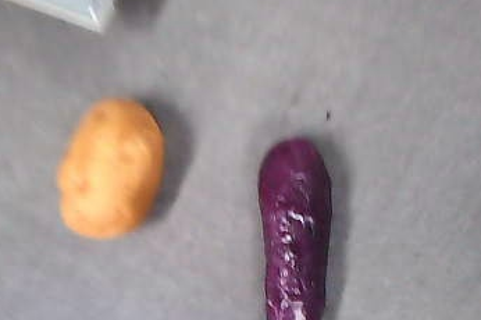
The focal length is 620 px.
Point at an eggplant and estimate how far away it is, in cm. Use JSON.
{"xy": [294, 177], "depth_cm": 36.5}
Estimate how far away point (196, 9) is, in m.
0.433
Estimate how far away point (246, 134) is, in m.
0.415
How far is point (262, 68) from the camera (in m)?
0.416
